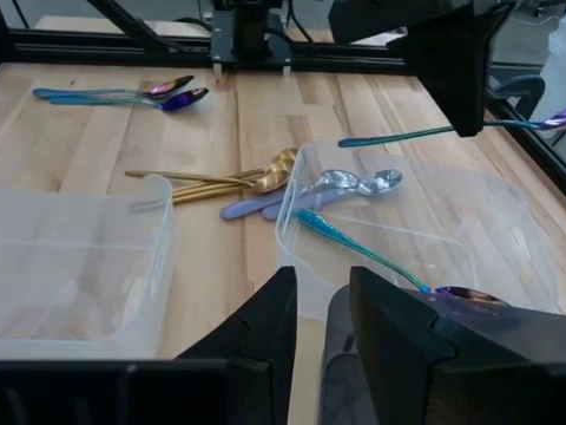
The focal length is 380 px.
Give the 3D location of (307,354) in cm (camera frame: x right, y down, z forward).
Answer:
(1.9, 10.9, 29.0)

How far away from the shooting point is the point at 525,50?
318.5 cm

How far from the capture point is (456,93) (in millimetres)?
225

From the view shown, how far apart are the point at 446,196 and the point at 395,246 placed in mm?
112

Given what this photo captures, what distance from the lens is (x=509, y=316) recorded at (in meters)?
0.25

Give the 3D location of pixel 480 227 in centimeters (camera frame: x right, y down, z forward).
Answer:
(21.4, 1.6, 40.5)

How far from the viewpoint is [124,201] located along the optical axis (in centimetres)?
38.8

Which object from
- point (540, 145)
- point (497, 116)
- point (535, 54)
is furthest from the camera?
point (535, 54)

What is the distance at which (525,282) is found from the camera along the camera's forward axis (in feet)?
1.17

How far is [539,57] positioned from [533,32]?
26.63 inches

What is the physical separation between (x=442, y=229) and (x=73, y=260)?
0.36 metres

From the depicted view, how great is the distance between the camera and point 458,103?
0.23 m

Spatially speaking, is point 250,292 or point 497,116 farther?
point 497,116

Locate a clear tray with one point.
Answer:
(508, 224)

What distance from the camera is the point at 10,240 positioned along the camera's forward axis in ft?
1.12

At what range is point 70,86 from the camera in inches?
21.17

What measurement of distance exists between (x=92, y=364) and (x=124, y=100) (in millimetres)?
550

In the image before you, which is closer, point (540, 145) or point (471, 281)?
point (471, 281)
